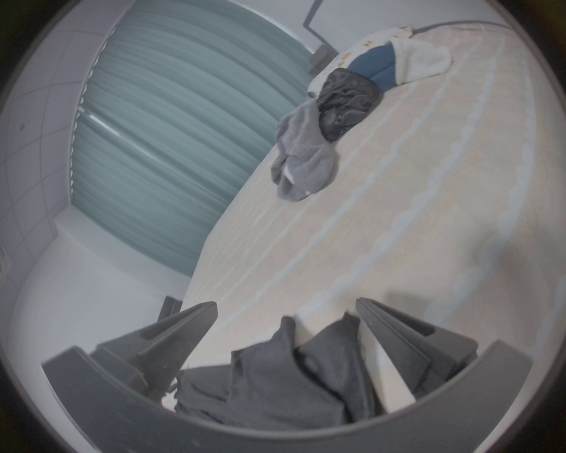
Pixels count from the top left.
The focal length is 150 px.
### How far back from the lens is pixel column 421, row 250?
9.8 cm

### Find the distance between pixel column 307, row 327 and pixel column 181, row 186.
186.0 cm

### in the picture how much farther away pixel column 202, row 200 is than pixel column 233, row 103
50.4 cm

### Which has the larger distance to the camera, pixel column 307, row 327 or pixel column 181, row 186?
pixel column 181, row 186

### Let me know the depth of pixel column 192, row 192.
154.5 cm

